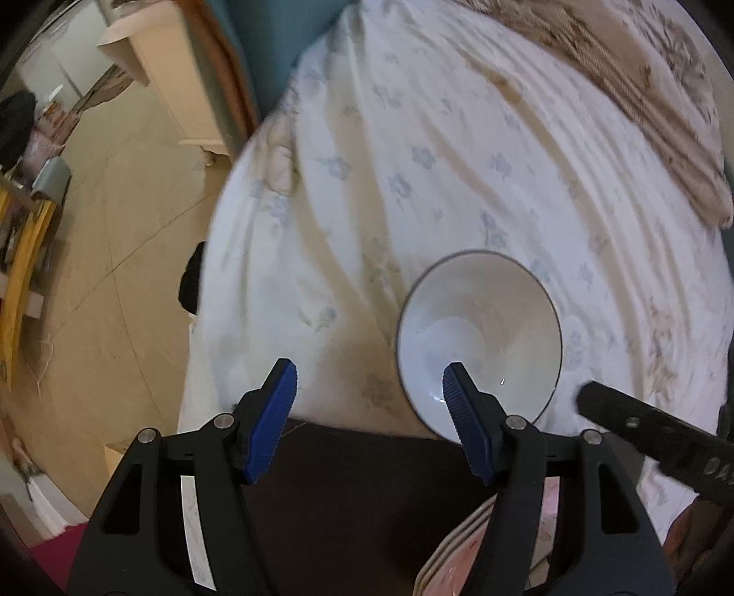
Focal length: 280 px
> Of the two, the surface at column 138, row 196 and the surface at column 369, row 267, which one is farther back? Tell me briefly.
The surface at column 138, row 196 is further.
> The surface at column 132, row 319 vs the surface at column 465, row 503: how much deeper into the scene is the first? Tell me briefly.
Something like 416 millimetres.
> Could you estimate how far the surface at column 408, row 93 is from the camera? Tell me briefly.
I'd say 224 millimetres.
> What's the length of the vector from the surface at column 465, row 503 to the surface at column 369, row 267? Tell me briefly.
roughly 195 millimetres
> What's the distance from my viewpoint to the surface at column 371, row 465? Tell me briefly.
The camera is 165 millimetres from the surface at column 371, row 465.
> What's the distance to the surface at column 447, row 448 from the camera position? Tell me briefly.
Roughly 173 millimetres from the viewpoint.
